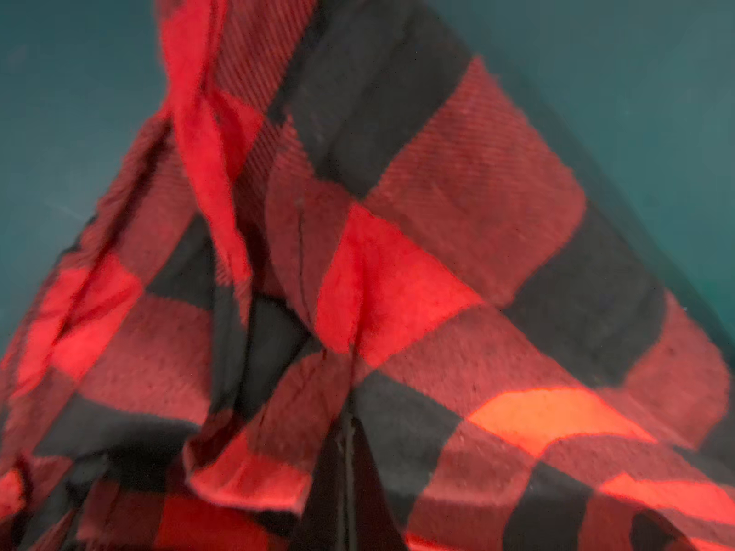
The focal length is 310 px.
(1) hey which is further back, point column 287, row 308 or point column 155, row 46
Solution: point column 287, row 308
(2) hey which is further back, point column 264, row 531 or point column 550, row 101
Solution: point column 264, row 531
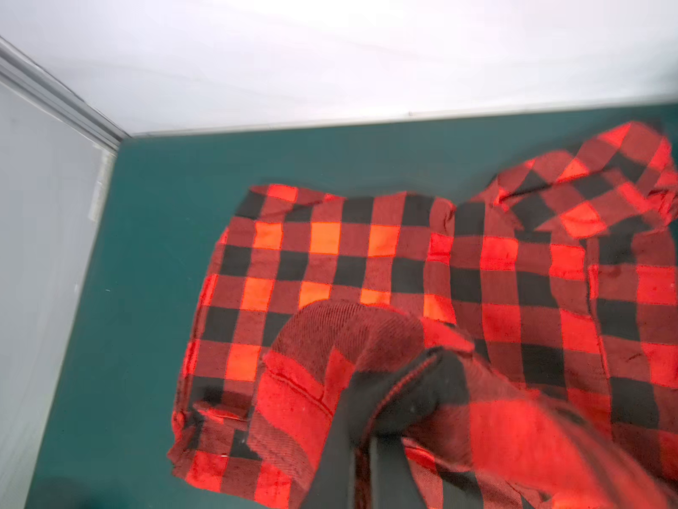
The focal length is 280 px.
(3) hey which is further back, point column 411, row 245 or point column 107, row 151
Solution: point column 107, row 151
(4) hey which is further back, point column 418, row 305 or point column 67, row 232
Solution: point column 67, row 232
